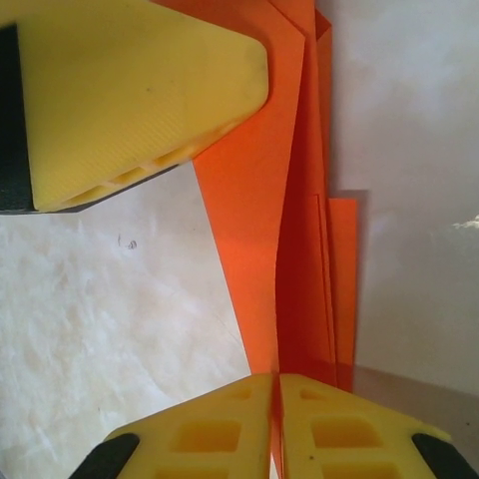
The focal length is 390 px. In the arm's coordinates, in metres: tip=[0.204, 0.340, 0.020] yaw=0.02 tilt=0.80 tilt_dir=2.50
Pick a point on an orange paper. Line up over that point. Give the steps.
Orange paper: pixel (255, 249)
Spot straight below the gripper: (305, 379)
Offset right in the picture ≈ -0.007 m
Offset up in the picture ≈ 0.034 m
Picture right, in the arm's axes = (cos(yaw), sin(yaw)) = (cos(0.02), sin(0.02)) = (1.000, 0.020)
Picture up, in the arm's axes = (-sin(yaw), cos(yaw)) = (-0.020, 1.000)
Move = offset right × picture right + offset up × picture up = -0.007 × (1.000, 0.020) + 0.034 × (-0.020, 1.000) = (-0.008, 0.034) m
Goal = tip + move = (0.204, 0.340) + (-0.008, 0.034) = (0.196, 0.374) m
Length of the move = √((-0.008)² + 0.034²) = 0.035 m
Lined up already (within 0.02 m)? 0.035 ≥ 0.02, so no
